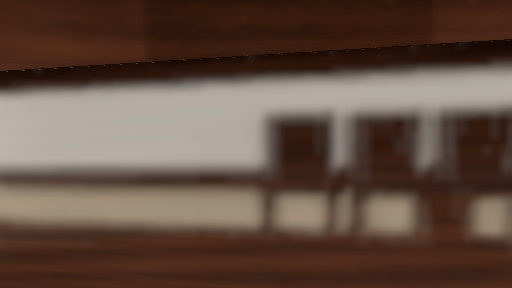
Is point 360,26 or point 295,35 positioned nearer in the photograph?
point 360,26

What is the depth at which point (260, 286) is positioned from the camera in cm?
47.9

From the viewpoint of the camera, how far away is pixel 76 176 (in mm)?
494

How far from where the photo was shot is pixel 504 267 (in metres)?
0.41

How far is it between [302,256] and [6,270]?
1.852ft

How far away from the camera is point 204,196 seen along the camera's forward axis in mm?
465

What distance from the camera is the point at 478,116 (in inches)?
15.15

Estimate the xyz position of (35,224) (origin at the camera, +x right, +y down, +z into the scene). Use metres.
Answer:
(-0.401, 0.146, 0.525)

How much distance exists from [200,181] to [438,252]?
0.37 meters

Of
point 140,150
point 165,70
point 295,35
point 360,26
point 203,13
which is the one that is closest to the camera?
point 203,13

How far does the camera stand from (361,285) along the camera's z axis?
0.45 meters

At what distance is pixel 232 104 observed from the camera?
43.1 cm

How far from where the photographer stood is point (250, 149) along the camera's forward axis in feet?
1.44

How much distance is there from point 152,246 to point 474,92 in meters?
0.54

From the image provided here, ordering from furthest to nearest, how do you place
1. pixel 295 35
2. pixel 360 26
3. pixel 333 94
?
pixel 333 94
pixel 295 35
pixel 360 26

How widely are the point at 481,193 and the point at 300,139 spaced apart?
0.26m

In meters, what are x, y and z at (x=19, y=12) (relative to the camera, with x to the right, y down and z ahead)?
(-0.143, -0.080, 0.175)

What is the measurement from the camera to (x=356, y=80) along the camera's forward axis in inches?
15.73

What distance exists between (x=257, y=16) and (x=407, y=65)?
27.0 cm

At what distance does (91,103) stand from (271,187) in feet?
1.04

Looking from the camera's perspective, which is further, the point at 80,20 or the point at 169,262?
the point at 169,262

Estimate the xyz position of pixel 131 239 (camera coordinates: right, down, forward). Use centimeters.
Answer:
(-21.5, 16.5, 50.0)
